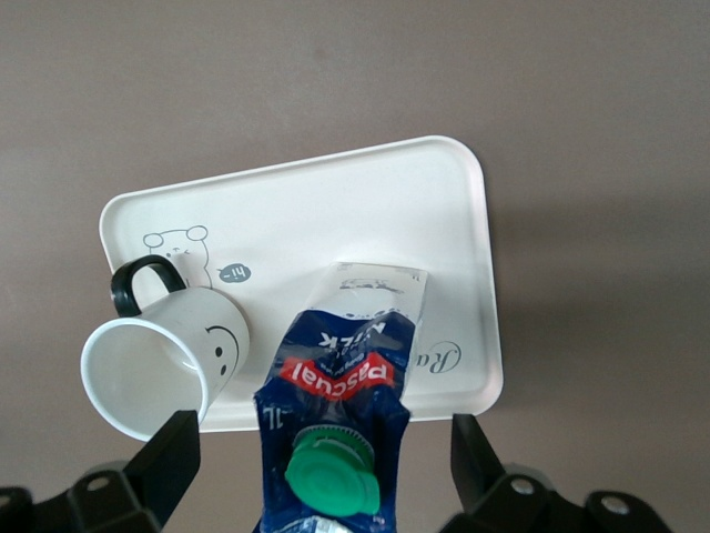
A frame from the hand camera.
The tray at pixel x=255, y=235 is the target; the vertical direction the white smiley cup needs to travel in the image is up.
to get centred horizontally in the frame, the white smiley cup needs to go right.
